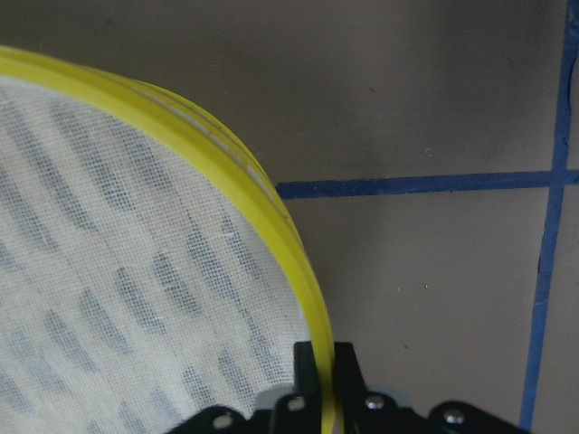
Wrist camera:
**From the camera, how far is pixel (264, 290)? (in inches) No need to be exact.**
Roughly 6 in.

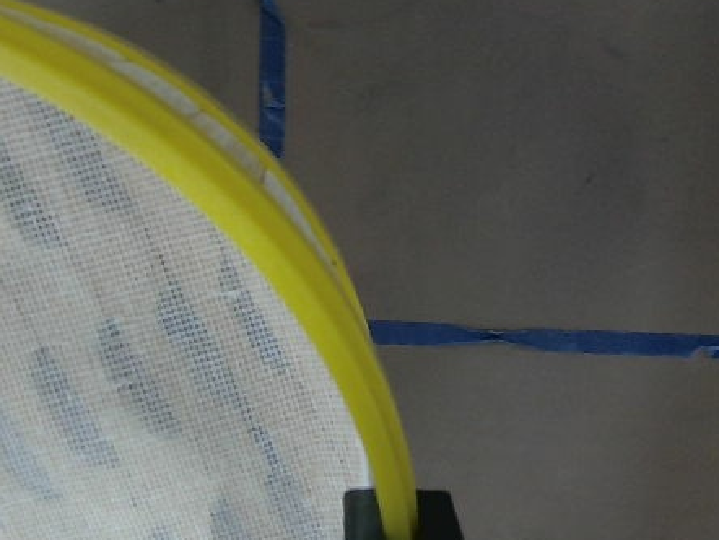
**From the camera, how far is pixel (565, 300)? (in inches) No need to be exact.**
Roughly 12 in.

